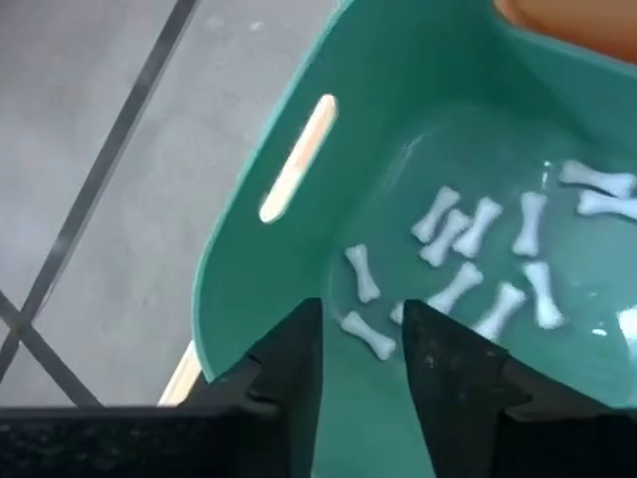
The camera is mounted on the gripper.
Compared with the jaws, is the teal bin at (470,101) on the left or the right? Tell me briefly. Easy: right.
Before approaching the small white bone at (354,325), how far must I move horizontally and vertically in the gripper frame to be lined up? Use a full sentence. It's 0.003 metres right and 0.042 metres down in the gripper's frame.
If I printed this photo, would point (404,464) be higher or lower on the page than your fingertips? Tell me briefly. Point (404,464) is lower in the photo.
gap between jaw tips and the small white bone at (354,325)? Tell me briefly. About 0.079 metres straight-line.
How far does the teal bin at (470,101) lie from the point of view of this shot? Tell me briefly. It's 0.177 metres away.
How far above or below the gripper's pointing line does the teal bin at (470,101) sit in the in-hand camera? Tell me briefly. Roughly 0.050 metres up.
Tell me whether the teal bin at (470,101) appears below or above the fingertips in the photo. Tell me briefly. In the photo, the teal bin at (470,101) is above the fingertips.
